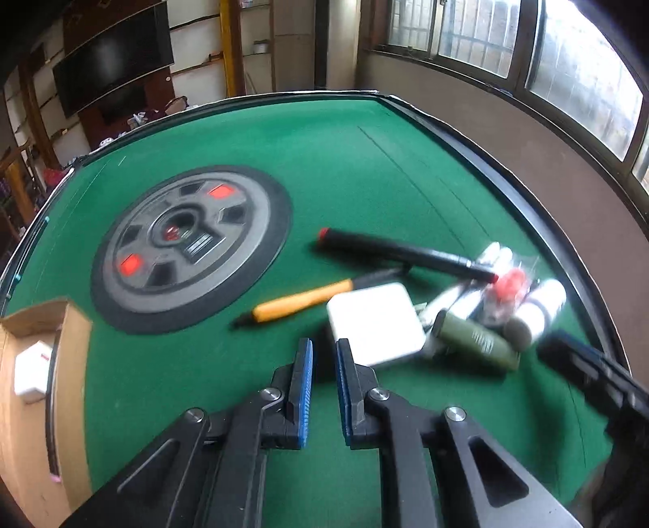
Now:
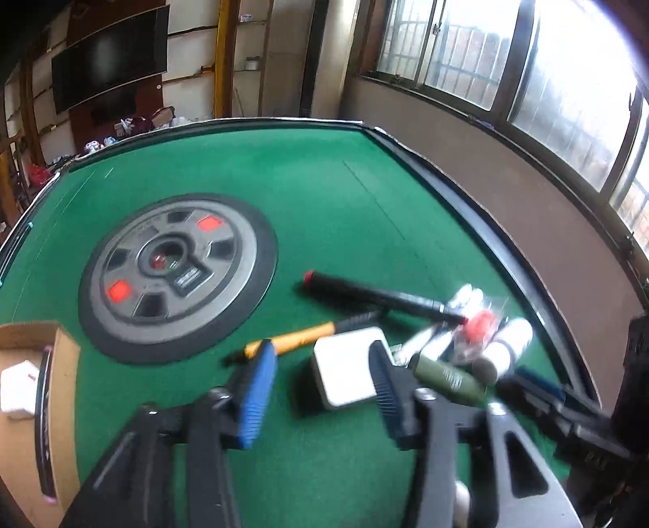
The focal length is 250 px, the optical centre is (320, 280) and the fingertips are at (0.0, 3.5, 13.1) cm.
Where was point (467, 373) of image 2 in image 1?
[498, 335]
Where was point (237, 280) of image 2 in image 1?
[248, 243]
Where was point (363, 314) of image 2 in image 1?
[383, 271]
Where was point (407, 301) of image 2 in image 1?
[431, 256]
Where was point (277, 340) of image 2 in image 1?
[290, 299]
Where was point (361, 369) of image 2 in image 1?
[384, 327]
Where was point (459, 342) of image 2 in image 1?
[489, 302]
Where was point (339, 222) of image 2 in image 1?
[356, 183]
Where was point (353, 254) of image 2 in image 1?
[371, 212]
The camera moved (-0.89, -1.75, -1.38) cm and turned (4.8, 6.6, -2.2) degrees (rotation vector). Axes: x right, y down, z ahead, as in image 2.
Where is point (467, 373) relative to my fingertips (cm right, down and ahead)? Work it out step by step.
In image 1: (498, 335)
Lens distortion: too large to triangulate
Depth ≈ 15.7 cm
Right of the camera ≈ 11.1 cm
Down from the camera ≈ 7.0 cm
Offset = (right, down, depth) − fingertips = (11.1, 7.0, 15.7) − (0.0, 3.5, 13.1) = (11.1, 3.5, 2.6) cm
Between the fingers? no
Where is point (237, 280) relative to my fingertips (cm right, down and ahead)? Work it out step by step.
In image 1: (248, 243)
Lens distortion: too large to triangulate
Depth ≈ 20.9 cm
Right of the camera ≈ -7.2 cm
Down from the camera ≈ 0.0 cm
Offset = (right, down, depth) − fingertips = (-7.2, 0.0, 20.9) − (0.0, 3.5, 13.1) = (-7.2, -3.5, 7.8) cm
Between the fingers? no
